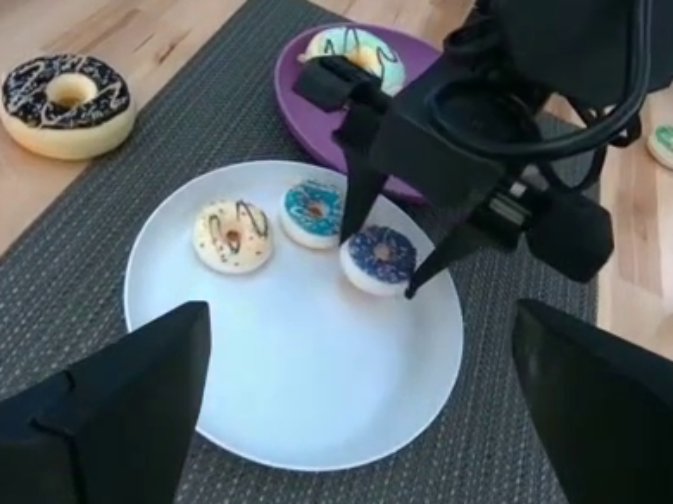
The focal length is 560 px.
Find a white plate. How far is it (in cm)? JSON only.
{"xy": [276, 347], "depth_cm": 31.6}
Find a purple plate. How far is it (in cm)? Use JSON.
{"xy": [314, 126], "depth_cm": 42.7}
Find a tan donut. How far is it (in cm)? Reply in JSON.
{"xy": [232, 237], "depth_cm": 33.4}
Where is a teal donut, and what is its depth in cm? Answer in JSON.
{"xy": [314, 211], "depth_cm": 36.1}
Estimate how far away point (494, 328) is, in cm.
36.9
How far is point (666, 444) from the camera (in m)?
0.065
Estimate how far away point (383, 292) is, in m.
0.335
